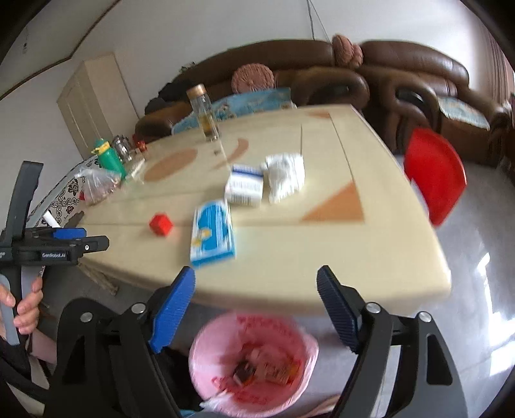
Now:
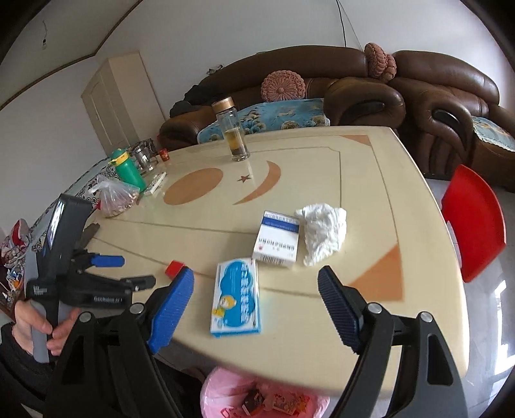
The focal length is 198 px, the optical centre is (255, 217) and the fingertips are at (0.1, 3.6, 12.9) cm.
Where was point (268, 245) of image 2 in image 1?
[237, 187]
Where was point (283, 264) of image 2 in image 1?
[252, 202]
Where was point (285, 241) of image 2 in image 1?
[252, 184]
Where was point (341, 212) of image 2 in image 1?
[297, 158]
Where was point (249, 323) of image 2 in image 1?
[224, 245]
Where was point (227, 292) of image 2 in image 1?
[204, 225]
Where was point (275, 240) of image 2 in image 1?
[243, 183]
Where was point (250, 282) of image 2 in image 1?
[223, 215]
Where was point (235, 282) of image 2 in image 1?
[210, 217]
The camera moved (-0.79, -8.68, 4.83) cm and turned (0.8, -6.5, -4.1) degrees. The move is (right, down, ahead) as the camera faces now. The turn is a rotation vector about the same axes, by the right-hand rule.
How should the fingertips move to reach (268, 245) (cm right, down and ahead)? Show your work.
Match in image 1: (237, 187)
Lens distortion: small
With the camera's turn undone = (237, 187) rotated by (-0.8, 6.5, 4.1) degrees = (262, 190)
Shift in y = 190 − 245 = -55 px
Pixels from centre = 190 − 217 = -27 px
Depth = (focal length × move down − pixels from centre × move ahead) / shift = (198 × (-8.68) − (-27) × 4.83) / (-55) = (-1718.64 − (-130.41)) / (-55) = -1588.23 / (-55) = 28.9 cm
Right of the camera = (x − centre x) × depth / focal length = (268 − 255) × 28.9 / 198 = 1.9 cm
Down from the camera = (y − centre y) × depth / focal length = (245 − 217) × 28.9 / 198 = 4.1 cm
Offset = (right, down, depth) − fingertips = (1.9, 4.1, 28.9) − (0.1, 3.6, 12.9) = (1.8, 0.5, 16.0) cm
If I closed now, would that point be between the fingertips? no
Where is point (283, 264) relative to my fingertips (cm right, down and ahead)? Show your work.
Match in image 1: (252, 202)
Lens distortion: small
With the camera's turn undone = (252, 202) rotated by (-0.8, 6.5, 4.1) degrees = (275, 205)
Shift in y = 205 − 264 = -59 px
Pixels from centre = 205 − 217 = -12 px
Depth = (focal length × move down − pixels from centre × move ahead) / shift = (198 × (-8.68) − (-12) × 4.83) / (-59) = (-1718.64 − (-57.96)) / (-59) = -1660.68 / (-59) = 28.1 cm
Right of the camera ≈ 4.1 cm
Down from the camera ≈ 6.8 cm
Offset = (right, down, depth) − fingertips = (4.1, 6.8, 28.1) − (0.1, 3.6, 12.9) = (4.0, 3.2, 15.2) cm
If I closed now, would that point be between the fingertips? no
